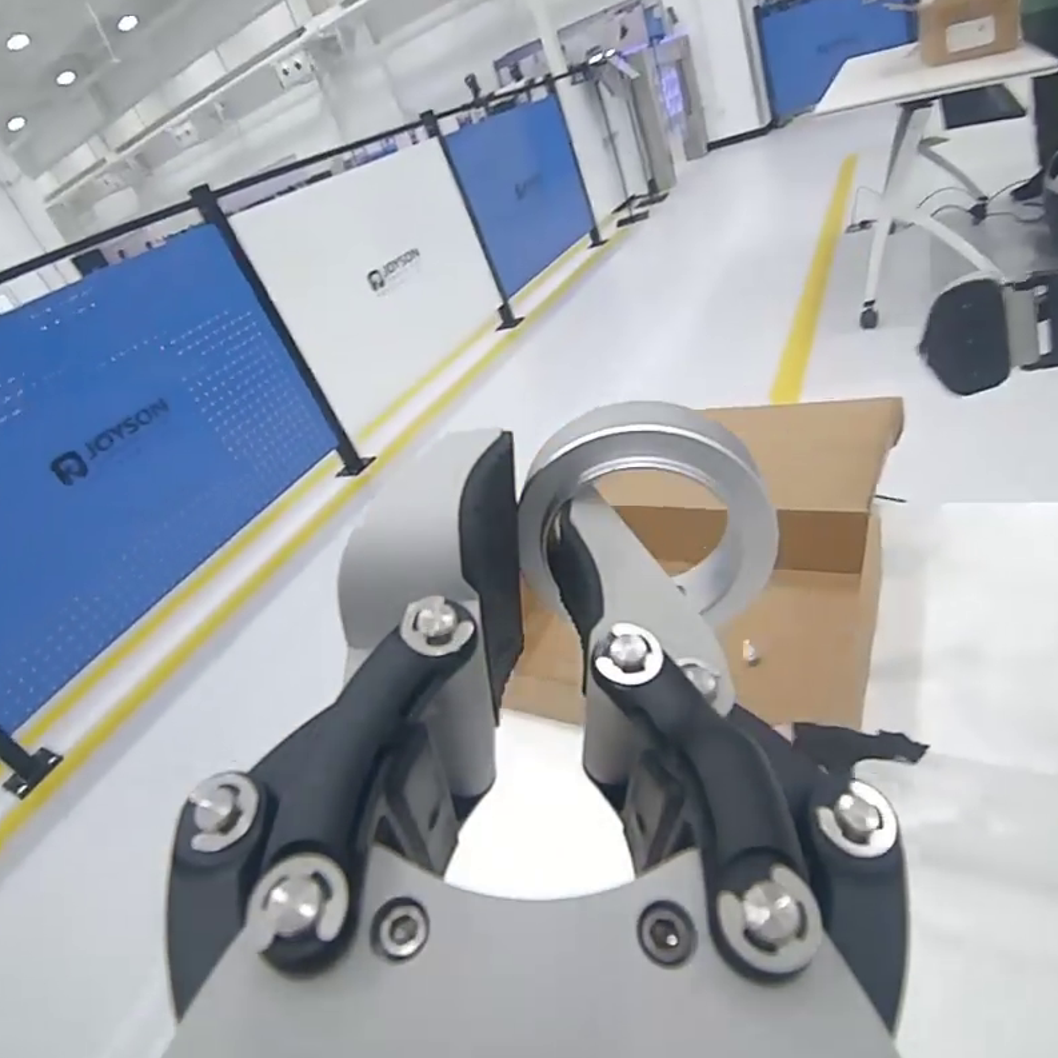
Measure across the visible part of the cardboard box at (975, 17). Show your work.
True size ≈ 21.0 cm
Endpoints: (919, 29), (1020, 8)
Apparent size = √((1020 - 919)² + (29 - 8)²) = 103 px
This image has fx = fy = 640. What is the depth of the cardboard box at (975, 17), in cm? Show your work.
Depth = focal length × true size / apparent size = 640 × 21.0 / 103 = 130.5 cm
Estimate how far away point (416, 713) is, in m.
0.09
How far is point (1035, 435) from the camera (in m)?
1.36
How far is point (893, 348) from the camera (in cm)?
185.5
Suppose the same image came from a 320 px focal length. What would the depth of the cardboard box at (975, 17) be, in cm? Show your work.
Depth = focal length × true size / apparent size = 320 × 21.0 / 103 = 65.2 cm
